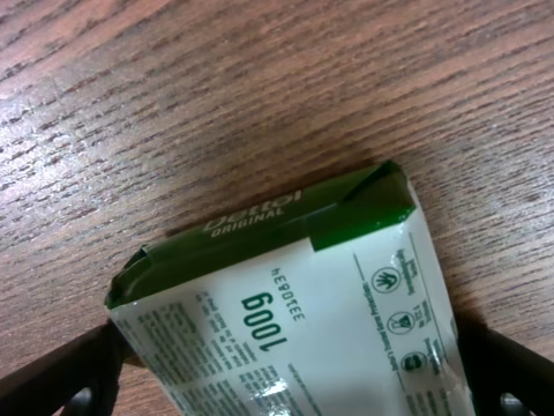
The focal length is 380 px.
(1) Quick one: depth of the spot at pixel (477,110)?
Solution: 7.2 centimetres
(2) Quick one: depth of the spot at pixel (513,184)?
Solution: 7.7 centimetres
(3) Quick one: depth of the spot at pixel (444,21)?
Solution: 6.6 centimetres
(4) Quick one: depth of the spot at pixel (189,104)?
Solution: 7.6 centimetres
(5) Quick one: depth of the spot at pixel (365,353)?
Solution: 6.7 centimetres
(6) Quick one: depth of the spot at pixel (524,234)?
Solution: 8.1 centimetres
